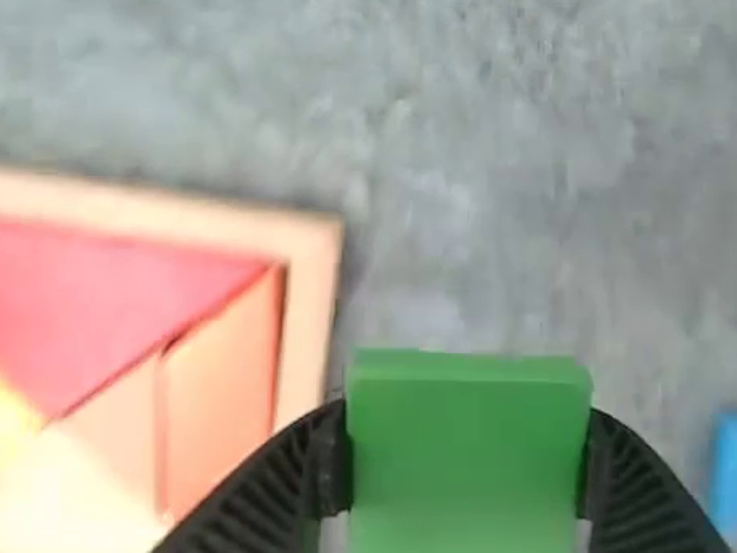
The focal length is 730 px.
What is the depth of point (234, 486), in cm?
9.9
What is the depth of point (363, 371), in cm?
11.4
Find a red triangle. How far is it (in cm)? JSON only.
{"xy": [63, 307], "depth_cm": 15.7}
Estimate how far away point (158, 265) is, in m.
0.153
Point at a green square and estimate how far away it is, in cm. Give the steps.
Location: (468, 442)
Edges: (356, 458), (578, 469)
Apparent size = sqrt((578 - 356)**2 + (469 - 458)**2) = 222 px
True size ~ 3.7 cm
Distance from the camera = focal length * true size / apparent size = 730 * 3.7 / 222 = 12.2 cm
